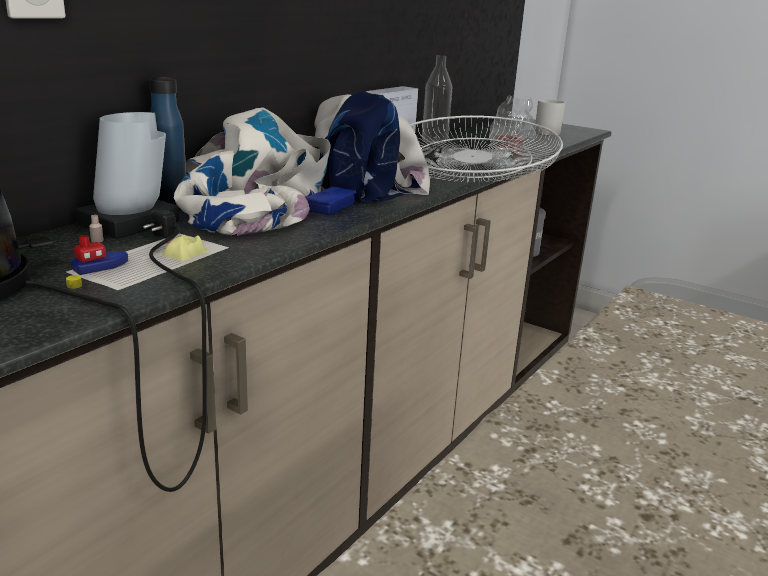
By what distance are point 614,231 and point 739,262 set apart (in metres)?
0.458

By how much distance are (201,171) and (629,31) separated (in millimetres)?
1927

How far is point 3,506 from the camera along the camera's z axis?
0.807m

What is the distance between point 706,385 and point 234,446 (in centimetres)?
69.9

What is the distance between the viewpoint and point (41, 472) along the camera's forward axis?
83.7 centimetres

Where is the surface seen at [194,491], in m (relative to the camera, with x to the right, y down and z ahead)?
(-0.289, 0.310, 1.073)

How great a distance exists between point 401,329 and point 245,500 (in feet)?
1.580

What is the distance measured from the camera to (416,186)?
146.8 centimetres

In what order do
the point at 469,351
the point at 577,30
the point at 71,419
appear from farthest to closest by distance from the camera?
the point at 577,30 > the point at 469,351 > the point at 71,419

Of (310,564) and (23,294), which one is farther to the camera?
(310,564)

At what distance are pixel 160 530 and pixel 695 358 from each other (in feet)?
2.596

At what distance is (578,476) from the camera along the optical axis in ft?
2.243

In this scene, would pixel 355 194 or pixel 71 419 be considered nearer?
pixel 71 419

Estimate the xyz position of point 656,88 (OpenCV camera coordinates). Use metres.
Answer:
(0.974, -0.713, 2.514)

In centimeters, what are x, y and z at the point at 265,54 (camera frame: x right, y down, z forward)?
(-23.5, -46.4, 139.8)

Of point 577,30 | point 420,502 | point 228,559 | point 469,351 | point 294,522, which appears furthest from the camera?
point 577,30

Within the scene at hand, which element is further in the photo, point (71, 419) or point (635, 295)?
point (635, 295)

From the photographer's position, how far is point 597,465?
0.701 meters

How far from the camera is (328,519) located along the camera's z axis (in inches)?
56.52

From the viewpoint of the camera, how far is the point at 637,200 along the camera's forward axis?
2670mm

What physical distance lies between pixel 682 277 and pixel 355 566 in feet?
7.893

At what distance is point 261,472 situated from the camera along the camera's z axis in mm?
1202

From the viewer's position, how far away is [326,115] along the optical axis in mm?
1504
